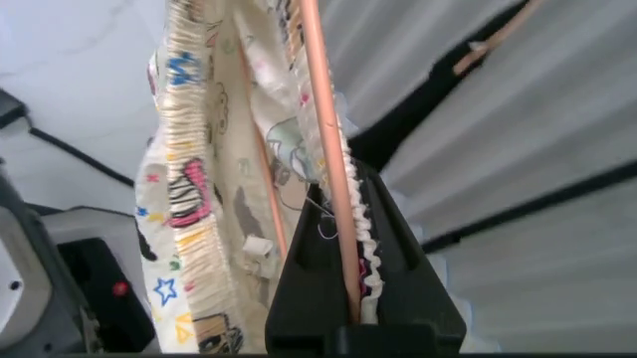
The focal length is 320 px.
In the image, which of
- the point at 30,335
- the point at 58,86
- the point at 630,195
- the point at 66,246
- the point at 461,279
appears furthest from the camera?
the point at 461,279

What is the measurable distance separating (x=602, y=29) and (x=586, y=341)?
100.7cm

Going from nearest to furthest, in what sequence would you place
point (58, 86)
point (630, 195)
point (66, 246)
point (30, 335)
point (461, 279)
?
1. point (30, 335)
2. point (66, 246)
3. point (630, 195)
4. point (58, 86)
5. point (461, 279)

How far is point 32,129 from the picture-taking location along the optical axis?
989 millimetres

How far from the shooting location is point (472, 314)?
1.44 metres

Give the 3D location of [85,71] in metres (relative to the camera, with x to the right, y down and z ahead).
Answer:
(-0.828, -0.385, 1.138)

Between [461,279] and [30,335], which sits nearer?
[30,335]

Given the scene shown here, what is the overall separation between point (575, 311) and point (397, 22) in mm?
1276

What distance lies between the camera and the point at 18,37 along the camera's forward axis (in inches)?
42.66

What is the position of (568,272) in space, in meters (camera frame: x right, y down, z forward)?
(0.866, 0.325, 1.084)

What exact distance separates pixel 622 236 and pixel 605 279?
0.546ft

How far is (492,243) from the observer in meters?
1.29

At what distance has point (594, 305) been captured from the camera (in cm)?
103.7

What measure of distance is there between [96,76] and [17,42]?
0.811ft

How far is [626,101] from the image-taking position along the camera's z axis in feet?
2.70

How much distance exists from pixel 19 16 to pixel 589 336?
2.27 meters

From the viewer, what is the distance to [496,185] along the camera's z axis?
118.1 cm

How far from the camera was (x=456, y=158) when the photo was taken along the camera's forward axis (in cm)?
127.2

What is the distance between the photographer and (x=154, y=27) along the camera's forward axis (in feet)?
4.43

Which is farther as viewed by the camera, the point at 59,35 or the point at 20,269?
the point at 59,35

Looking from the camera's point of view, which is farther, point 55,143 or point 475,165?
point 475,165

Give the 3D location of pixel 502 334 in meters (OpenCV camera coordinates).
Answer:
(0.787, 0.662, 1.339)

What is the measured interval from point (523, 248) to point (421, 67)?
79.8 centimetres
